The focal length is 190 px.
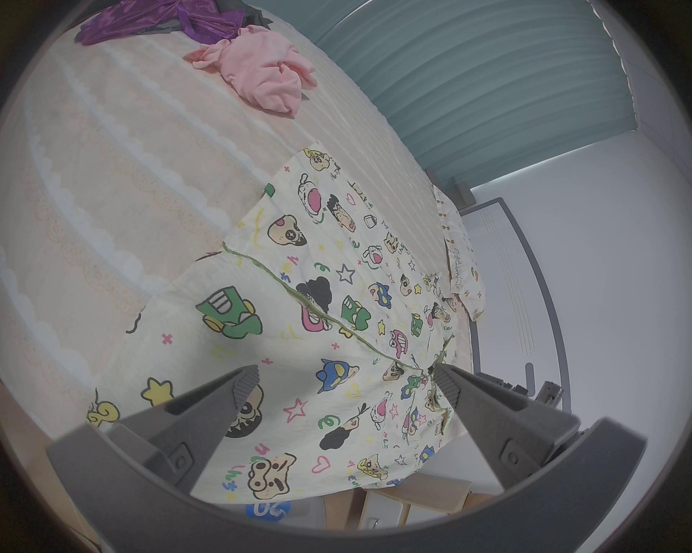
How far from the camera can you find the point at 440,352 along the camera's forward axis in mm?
391

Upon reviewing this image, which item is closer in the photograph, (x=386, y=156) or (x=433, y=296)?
(x=433, y=296)

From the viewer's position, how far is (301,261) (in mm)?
193

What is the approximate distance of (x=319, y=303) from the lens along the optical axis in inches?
7.66

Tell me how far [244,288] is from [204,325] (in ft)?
0.137

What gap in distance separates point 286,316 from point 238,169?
0.158 meters

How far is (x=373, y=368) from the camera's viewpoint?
0.217 meters

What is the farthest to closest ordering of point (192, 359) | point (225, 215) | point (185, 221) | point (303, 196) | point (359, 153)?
point (359, 153) > point (303, 196) > point (225, 215) > point (185, 221) > point (192, 359)

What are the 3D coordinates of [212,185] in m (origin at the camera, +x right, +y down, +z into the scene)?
(-0.121, -0.084, 0.140)

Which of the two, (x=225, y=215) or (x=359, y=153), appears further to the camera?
(x=359, y=153)

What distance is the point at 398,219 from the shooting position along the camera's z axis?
44.0 centimetres

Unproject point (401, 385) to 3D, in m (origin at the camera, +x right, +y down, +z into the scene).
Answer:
(0.084, 0.160, 0.246)

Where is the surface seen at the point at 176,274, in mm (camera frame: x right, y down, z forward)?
(-120, -1, 106)

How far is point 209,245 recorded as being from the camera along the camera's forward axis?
12.9cm

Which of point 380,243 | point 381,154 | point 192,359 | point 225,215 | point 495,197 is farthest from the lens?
point 495,197

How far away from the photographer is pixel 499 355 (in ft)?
2.289

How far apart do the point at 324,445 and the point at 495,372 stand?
95.2 centimetres

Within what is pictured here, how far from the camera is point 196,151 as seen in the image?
13.0 centimetres

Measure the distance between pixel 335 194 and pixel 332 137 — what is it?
16.9cm

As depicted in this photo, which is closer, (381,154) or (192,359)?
(192,359)

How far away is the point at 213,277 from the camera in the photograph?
118 mm

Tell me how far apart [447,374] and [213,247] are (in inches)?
7.03

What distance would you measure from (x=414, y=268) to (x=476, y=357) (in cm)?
75.4
